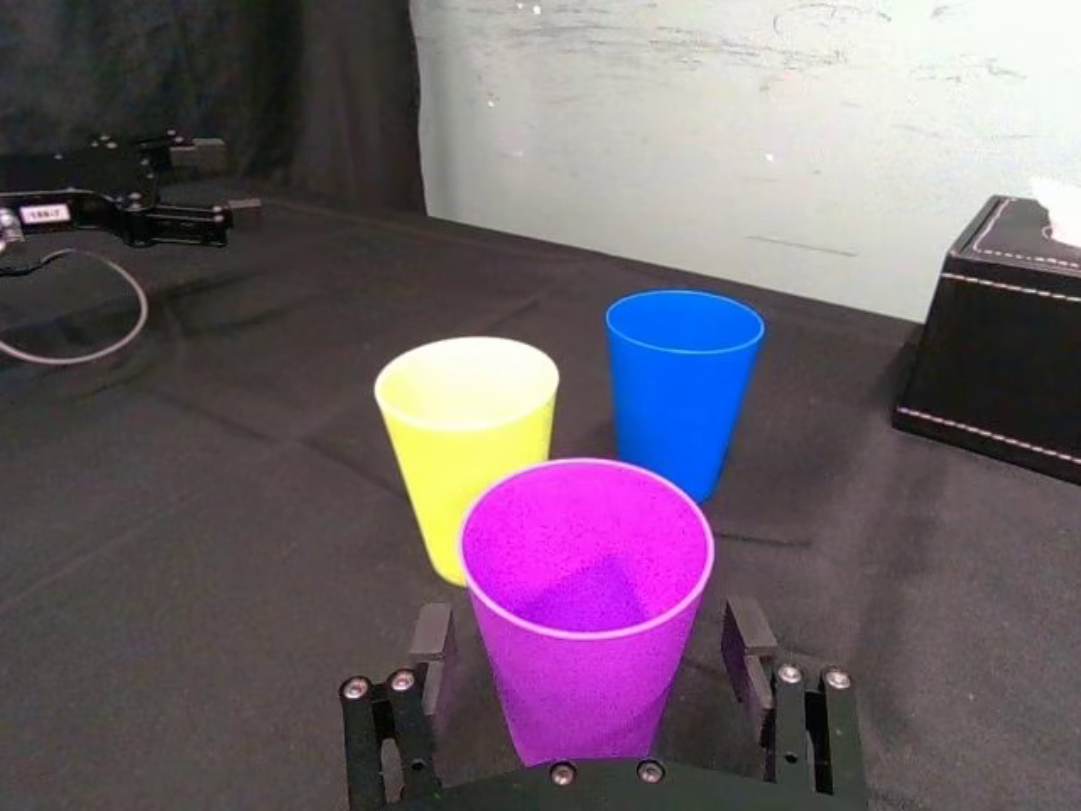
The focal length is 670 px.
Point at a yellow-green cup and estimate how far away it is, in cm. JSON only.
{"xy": [468, 441], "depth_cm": 20.9}
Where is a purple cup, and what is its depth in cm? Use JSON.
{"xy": [583, 600], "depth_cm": 21.3}
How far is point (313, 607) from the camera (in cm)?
25.2
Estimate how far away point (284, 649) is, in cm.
23.5
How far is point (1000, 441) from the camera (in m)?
0.32
